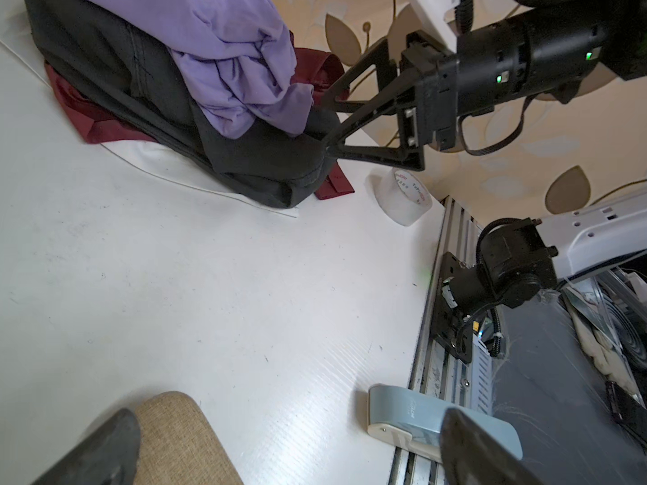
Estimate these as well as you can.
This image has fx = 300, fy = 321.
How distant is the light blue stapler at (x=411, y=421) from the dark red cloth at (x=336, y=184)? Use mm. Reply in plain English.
Around 329 millimeters.
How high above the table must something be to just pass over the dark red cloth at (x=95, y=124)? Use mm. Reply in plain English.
It reaches 16 millimeters.
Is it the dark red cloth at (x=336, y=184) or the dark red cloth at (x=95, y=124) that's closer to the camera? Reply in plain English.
The dark red cloth at (x=95, y=124) is closer to the camera.
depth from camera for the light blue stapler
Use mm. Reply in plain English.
It's roughly 278 millimeters from the lens.
